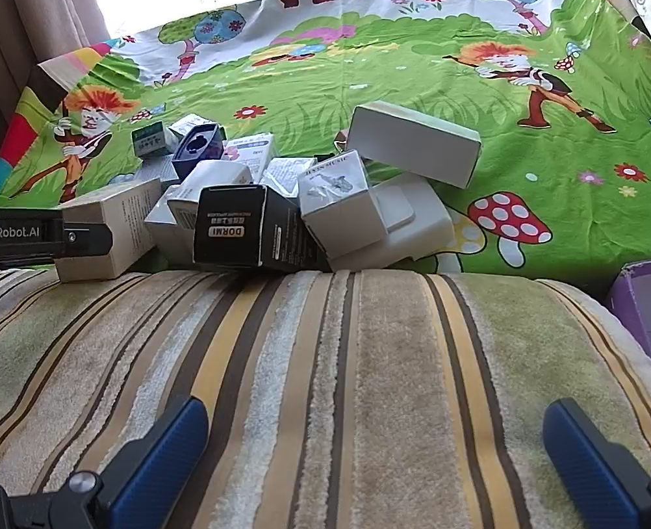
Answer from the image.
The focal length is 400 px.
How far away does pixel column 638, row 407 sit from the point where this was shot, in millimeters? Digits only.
96
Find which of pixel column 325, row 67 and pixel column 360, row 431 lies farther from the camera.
pixel column 325, row 67
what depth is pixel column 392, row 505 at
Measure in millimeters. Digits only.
80
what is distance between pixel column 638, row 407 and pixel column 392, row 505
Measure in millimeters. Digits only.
91
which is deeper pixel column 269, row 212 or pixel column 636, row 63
pixel column 636, row 63
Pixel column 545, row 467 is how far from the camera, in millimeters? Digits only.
84
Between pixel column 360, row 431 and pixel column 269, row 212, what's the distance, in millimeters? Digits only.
115
